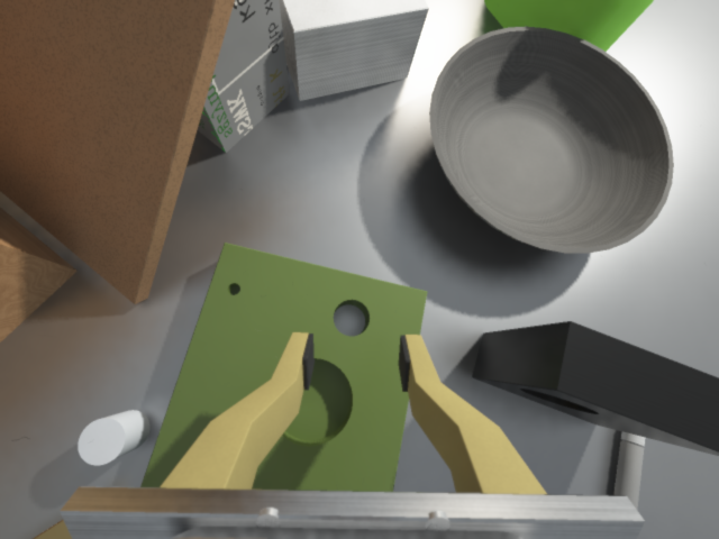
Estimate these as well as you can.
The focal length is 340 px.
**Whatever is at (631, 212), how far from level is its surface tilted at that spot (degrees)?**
Approximately 56 deg

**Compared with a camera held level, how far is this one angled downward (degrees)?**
Approximately 75 deg

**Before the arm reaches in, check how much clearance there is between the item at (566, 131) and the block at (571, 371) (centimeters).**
Approximately 4.5 cm

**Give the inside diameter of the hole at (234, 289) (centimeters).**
Approximately 0.6 cm

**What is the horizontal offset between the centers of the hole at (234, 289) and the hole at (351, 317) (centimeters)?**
Approximately 6.1 cm

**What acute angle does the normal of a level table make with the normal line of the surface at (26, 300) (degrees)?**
Approximately 90 deg

